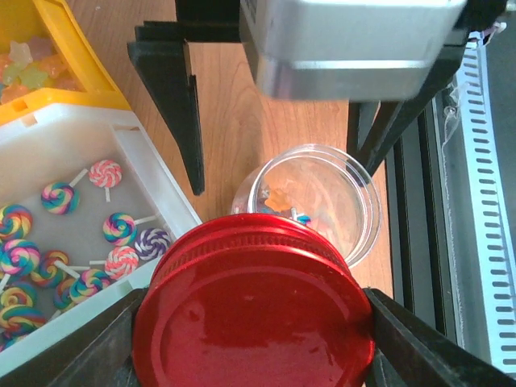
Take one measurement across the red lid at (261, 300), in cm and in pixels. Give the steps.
Physical size ≈ 5.4 cm
Edges: (144, 300), (367, 300)
Size in the image = 367 - 144 = 223 px
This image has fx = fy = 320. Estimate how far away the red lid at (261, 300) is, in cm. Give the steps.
Depth = focal length · physical size / size in the image = 320 · 5.4 / 223 = 7.7 cm
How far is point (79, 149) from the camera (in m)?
0.22
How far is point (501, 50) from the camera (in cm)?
35.9
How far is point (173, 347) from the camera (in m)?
0.08
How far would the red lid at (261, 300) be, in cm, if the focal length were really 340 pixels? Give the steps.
Depth = focal length · physical size / size in the image = 340 · 5.4 / 223 = 8.2 cm
